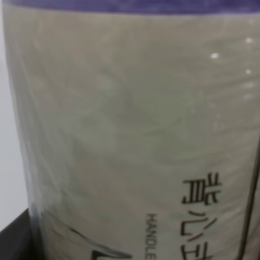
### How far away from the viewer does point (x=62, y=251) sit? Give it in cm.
7.7 cm

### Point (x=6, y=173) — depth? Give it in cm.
39.9 cm

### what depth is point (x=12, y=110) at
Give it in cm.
41.4 cm

